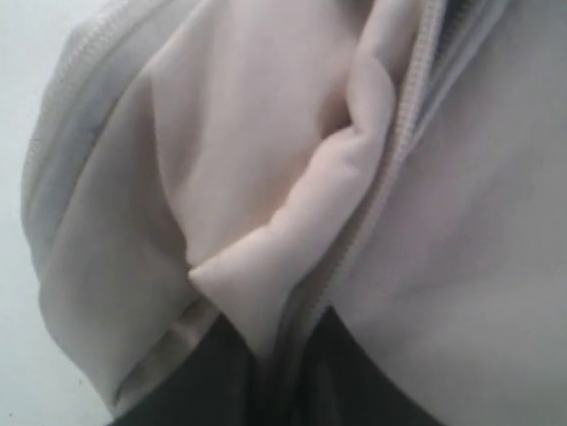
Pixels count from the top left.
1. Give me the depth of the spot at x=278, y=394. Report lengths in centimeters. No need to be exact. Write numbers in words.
nine centimetres
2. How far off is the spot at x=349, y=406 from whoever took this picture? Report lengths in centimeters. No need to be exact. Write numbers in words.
seven centimetres
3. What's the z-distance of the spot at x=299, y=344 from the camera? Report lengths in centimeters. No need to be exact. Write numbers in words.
nine centimetres
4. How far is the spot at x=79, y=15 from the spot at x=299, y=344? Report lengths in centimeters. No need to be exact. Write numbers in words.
twenty-four centimetres
